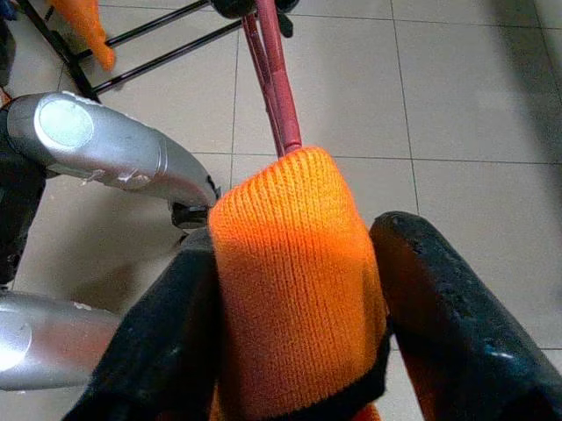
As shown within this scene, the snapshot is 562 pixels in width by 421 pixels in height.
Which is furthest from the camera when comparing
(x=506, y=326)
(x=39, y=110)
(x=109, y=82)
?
(x=109, y=82)

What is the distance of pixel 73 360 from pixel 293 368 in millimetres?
461

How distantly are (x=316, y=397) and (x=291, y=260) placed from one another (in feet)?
0.086

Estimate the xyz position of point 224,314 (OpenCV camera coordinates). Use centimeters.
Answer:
(-1.2, 2.3, 7.6)

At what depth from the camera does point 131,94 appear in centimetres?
105.8

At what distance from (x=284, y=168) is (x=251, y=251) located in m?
0.019

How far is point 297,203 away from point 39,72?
1.356 metres

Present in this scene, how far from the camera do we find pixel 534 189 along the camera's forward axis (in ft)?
3.191

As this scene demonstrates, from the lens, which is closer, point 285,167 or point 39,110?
point 285,167

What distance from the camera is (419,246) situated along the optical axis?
3.00 inches

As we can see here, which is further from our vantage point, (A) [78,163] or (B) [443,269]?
(A) [78,163]

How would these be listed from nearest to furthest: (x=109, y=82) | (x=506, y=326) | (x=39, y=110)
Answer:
(x=506, y=326), (x=39, y=110), (x=109, y=82)

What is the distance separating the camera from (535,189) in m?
0.973

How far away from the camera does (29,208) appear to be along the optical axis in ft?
1.382

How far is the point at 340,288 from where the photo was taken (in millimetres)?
71

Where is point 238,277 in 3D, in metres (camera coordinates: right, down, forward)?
(-0.009, 0.014, 0.073)

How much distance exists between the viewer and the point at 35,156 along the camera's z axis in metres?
0.415

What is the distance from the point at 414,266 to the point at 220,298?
42mm

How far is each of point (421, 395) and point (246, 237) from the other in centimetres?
4.8

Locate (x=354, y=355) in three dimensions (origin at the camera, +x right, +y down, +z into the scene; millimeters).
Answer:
(15, 29, 70)

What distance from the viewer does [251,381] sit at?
71mm

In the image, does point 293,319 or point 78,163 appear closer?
point 293,319

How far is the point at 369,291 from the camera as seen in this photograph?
7.6 cm
